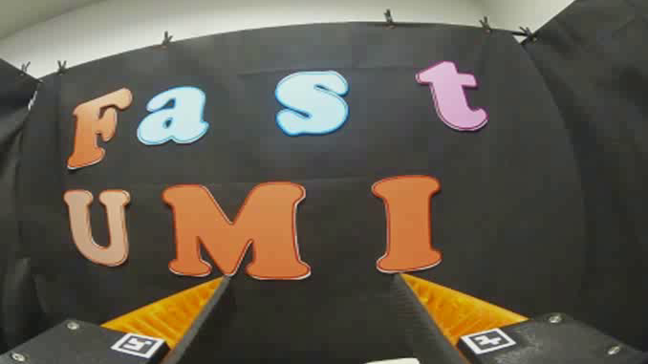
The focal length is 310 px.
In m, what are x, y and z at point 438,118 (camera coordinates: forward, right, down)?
(0.950, 0.371, -0.231)

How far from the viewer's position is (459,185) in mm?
886

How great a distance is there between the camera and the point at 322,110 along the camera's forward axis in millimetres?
934

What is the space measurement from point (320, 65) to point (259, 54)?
8.80 inches

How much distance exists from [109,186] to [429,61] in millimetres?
1226

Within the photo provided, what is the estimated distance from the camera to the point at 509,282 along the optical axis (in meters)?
0.802

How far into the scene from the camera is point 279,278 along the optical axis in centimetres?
78.6

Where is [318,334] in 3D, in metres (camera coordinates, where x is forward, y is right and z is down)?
(0.739, -0.011, 0.465)

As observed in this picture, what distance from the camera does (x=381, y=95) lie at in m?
0.960

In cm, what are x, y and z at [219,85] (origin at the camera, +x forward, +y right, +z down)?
(95.5, -34.7, -36.7)

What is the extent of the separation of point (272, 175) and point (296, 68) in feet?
1.423

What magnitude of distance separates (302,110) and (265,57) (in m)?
0.287

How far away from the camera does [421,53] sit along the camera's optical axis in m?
1.028

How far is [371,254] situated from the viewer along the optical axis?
813mm

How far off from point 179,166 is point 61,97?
2.555 feet

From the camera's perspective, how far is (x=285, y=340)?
73.2cm

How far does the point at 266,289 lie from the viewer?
0.774 meters

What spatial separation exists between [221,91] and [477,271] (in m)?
1.031
